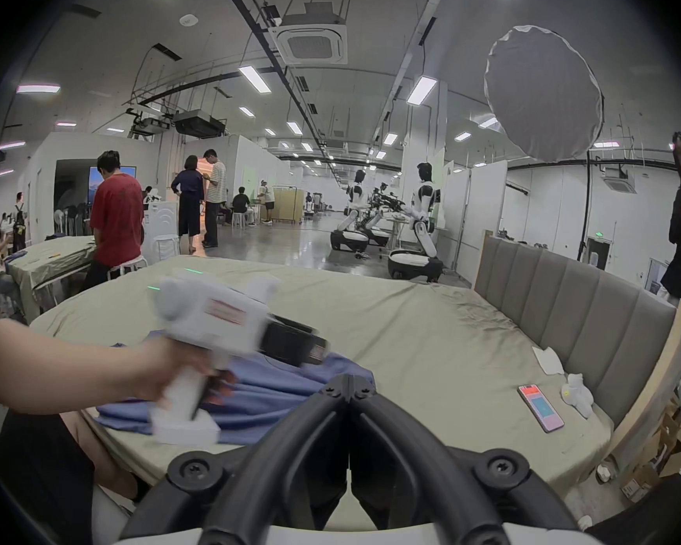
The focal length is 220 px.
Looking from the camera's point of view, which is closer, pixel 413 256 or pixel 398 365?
pixel 398 365

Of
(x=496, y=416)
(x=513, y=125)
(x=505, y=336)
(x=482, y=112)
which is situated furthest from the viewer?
(x=482, y=112)

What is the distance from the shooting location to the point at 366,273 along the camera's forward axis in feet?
9.851

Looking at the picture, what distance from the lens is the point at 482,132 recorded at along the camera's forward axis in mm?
6404

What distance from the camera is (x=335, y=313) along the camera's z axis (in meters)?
0.764

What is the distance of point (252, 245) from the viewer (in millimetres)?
4175

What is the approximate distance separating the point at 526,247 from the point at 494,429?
83.2 cm

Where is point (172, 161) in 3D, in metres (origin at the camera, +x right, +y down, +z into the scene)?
(-5.791, -3.885, 5.664)

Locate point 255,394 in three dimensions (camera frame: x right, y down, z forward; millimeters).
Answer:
(-169, 236, 375)

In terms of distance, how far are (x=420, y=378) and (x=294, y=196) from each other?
316.04 inches

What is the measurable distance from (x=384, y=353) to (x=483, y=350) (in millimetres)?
350

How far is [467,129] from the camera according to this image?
658.8cm

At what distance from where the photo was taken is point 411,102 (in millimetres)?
3883

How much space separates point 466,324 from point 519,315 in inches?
11.73

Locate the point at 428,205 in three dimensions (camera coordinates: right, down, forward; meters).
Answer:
(1.053, -0.820, 2.487)

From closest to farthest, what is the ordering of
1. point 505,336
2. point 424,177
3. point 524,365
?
point 524,365 < point 505,336 < point 424,177

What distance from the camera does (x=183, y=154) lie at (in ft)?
19.980

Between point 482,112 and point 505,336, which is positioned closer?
point 505,336

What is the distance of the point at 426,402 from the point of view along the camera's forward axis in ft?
1.312

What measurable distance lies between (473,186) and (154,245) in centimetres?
444.6

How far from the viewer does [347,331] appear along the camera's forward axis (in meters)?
0.659

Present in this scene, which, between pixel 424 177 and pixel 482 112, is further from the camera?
pixel 482 112

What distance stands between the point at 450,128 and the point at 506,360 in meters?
9.252
